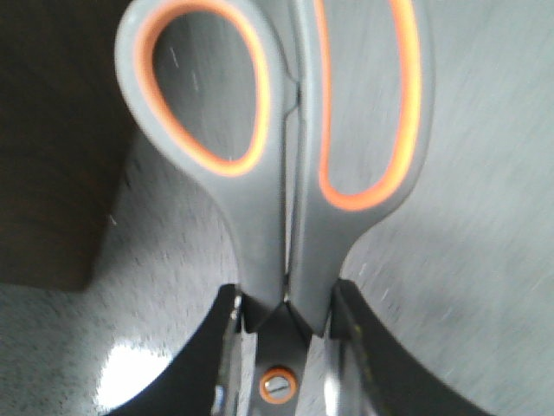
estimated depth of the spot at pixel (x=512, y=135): 37.0 centimetres
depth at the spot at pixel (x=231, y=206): 11.2 centimetres
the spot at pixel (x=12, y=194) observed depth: 19.3 centimetres
